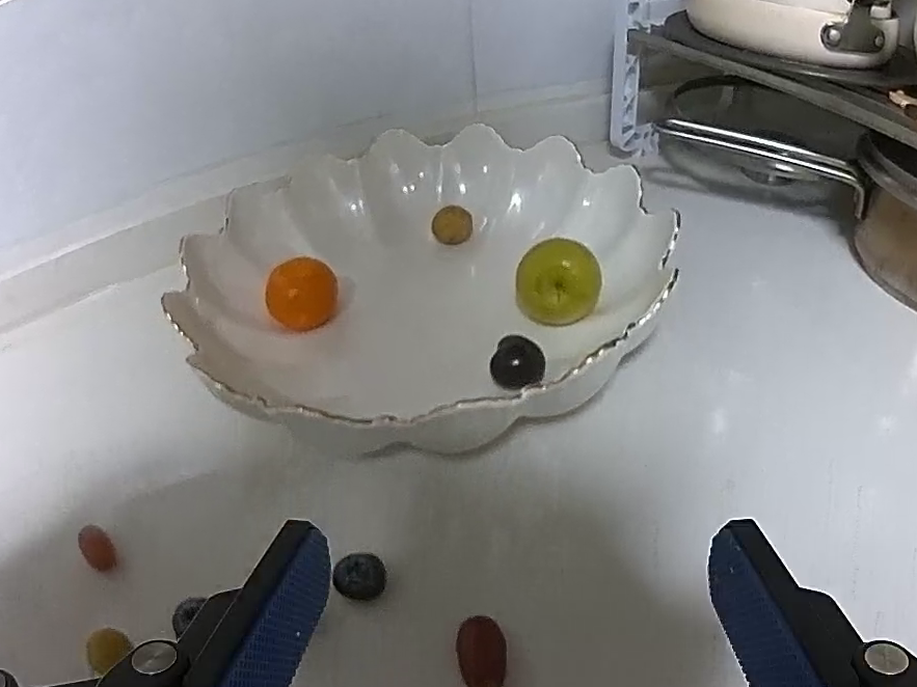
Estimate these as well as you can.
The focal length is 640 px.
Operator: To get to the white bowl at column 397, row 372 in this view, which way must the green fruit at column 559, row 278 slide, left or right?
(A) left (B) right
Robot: (A) left
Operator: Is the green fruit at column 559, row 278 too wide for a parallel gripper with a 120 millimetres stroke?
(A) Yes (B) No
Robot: (B) No
